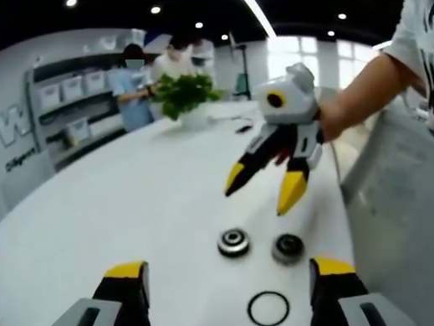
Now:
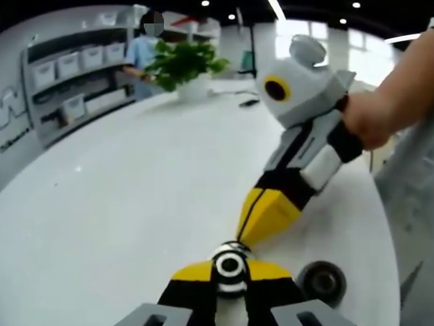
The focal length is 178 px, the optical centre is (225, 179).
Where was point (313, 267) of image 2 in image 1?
[281, 235]
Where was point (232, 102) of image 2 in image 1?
[228, 128]
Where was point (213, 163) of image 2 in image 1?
[218, 180]
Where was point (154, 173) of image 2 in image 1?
[175, 189]
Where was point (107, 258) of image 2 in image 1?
[150, 244]
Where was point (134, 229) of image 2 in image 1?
[167, 225]
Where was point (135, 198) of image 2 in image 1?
[164, 206]
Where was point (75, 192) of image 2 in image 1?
[109, 205]
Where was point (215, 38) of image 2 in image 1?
[210, 60]
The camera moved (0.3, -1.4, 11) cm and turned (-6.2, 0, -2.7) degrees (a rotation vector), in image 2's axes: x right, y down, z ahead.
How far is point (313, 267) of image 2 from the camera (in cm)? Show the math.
Match in image 1: (281, 235)
Lens distortion: too large to triangulate
Depth by eye ≈ 11.0 cm
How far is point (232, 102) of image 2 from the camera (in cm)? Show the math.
Match in image 1: (228, 128)
Lens distortion: too large to triangulate
Depth by eye ≈ 65.8 cm
